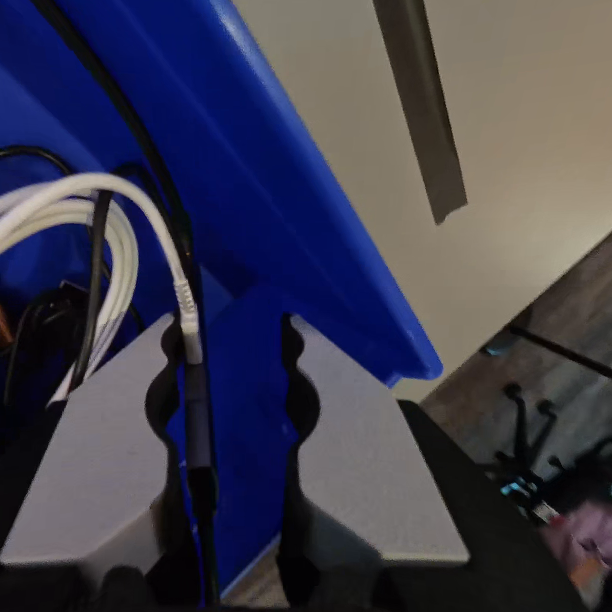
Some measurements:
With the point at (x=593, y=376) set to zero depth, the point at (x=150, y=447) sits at -229.2 cm.
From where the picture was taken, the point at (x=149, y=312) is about 18.6 cm away.
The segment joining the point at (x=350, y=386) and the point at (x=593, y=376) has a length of 269.6 cm.
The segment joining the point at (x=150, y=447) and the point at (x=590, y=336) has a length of 240.9 cm.
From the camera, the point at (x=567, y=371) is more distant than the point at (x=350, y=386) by 207.7 cm.
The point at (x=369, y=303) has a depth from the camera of 13.2 cm.
